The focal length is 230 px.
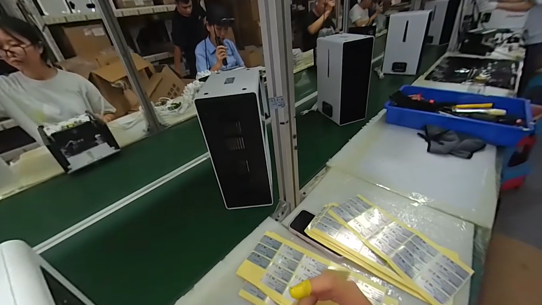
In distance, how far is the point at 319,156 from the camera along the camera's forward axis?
120.5 cm

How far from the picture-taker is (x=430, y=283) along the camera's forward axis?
1.451ft

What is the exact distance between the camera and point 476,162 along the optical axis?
71.8 centimetres

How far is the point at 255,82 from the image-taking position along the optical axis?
0.544m

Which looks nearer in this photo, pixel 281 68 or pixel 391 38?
pixel 281 68

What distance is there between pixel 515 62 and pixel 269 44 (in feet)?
6.267

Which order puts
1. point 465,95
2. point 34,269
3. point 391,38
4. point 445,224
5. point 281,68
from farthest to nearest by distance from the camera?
point 391,38 → point 465,95 → point 445,224 → point 281,68 → point 34,269

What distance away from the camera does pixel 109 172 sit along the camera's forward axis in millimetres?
1009

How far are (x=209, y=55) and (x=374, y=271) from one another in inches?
73.39

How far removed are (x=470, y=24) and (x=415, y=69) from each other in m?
0.785

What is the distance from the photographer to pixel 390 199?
64.0 centimetres

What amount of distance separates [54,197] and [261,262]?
0.940 meters

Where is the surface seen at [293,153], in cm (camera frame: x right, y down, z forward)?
(5.4, 0.4, 55.1)

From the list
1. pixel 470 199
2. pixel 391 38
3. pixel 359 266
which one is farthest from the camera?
pixel 391 38

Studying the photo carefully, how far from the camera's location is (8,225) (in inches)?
32.80

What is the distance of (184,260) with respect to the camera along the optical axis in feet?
1.967

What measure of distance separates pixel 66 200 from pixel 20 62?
0.756 metres

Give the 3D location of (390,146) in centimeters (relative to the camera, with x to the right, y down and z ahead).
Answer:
(53.1, -2.8, 101.8)

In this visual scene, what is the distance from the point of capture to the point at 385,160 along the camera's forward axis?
41.79 inches

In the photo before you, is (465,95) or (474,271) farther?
(465,95)

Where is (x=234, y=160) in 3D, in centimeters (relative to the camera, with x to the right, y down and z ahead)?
(-9.3, 2.1, 58.8)

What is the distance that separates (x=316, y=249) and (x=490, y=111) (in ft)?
3.023

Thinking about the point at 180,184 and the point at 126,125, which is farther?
the point at 126,125
